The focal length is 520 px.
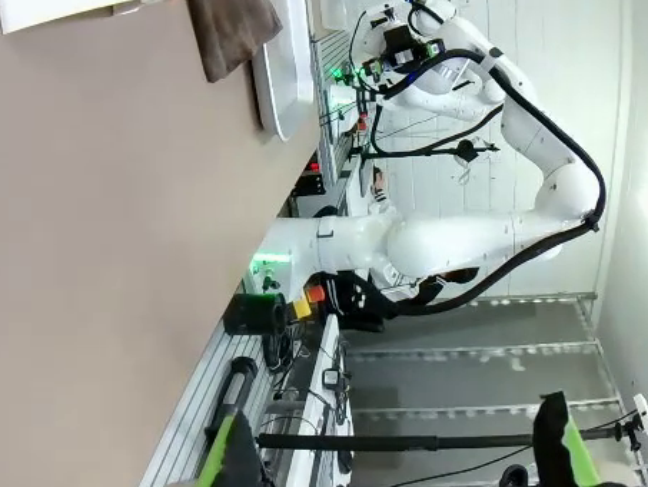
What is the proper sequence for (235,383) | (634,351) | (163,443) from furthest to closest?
(634,351)
(235,383)
(163,443)

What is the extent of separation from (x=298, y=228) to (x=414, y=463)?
2318 mm

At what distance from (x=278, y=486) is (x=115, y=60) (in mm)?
856

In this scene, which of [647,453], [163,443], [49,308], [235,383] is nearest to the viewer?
[49,308]

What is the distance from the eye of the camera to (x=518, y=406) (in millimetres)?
3277

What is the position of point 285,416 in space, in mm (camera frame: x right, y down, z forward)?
(-88, 379, 1102)

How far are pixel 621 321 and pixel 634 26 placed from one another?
214.5cm

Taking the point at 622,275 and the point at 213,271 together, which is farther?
the point at 622,275

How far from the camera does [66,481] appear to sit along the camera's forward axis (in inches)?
11.17

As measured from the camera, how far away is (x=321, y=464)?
1145mm

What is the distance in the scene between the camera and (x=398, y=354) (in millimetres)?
3871

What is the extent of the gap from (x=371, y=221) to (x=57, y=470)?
83.7cm

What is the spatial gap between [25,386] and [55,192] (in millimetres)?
120

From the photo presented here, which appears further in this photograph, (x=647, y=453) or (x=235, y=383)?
(x=647, y=453)

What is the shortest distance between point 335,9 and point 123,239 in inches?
77.29

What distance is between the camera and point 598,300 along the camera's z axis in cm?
392.9

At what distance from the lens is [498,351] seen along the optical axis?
3755 mm

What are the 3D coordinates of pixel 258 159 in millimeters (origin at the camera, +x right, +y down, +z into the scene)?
(-90, -114, 702)

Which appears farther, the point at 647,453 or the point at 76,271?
the point at 647,453

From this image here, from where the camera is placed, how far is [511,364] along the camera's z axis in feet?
11.905

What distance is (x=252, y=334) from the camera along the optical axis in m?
0.954

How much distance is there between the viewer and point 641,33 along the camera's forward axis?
272.5 cm

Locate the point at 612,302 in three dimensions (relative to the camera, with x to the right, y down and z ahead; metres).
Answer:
(2.246, 0.460, 3.604)
